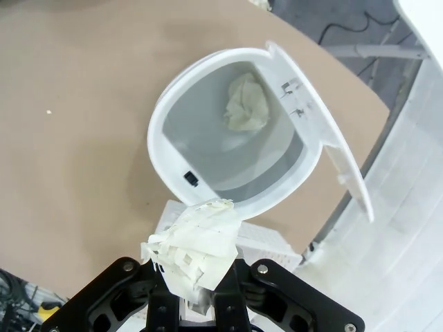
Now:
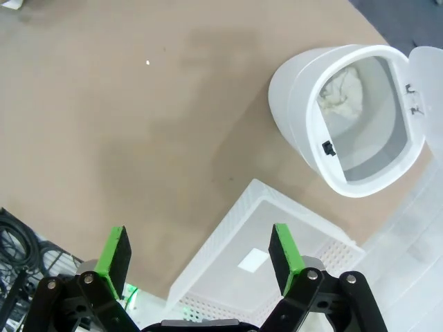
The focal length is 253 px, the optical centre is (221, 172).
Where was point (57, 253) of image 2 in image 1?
[34, 285]
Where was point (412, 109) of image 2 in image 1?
[298, 111]
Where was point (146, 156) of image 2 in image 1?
[69, 194]
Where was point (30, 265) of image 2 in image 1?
[15, 299]
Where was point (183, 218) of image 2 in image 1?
[117, 244]
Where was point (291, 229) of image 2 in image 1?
hidden
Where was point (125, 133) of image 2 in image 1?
[47, 177]
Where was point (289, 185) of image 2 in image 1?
hidden
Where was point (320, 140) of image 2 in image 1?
[179, 172]
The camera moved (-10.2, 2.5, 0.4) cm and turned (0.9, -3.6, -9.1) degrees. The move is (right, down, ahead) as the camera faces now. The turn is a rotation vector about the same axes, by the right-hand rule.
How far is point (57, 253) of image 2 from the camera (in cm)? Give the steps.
Match in image 1: (34, 285)
Lens distortion: too large to triangulate
Depth by eye ≈ 57.0 cm
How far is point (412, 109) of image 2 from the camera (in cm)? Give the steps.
Match in image 1: (298, 111)
Lens distortion: too large to triangulate
Depth by eye ≈ 18.9 cm
